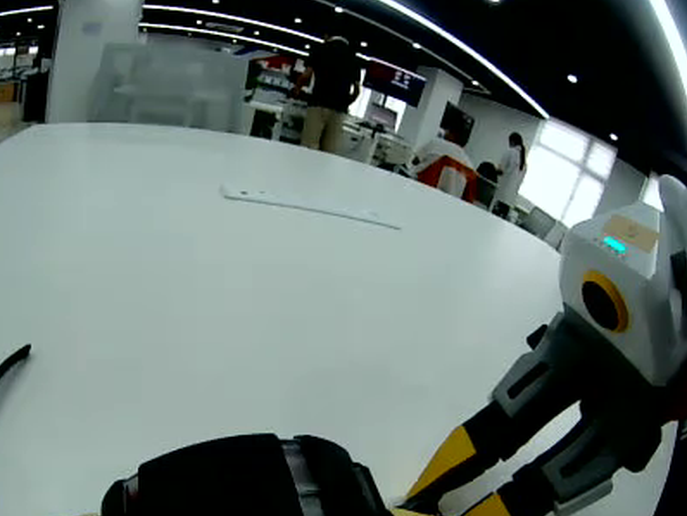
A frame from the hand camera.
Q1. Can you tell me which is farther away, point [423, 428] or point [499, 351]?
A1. point [499, 351]

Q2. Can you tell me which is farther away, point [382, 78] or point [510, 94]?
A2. point [510, 94]

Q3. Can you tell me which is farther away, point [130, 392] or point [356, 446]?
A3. point [356, 446]

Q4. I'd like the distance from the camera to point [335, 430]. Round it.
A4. 0.19 m

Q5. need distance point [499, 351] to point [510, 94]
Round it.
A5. 7.05 m

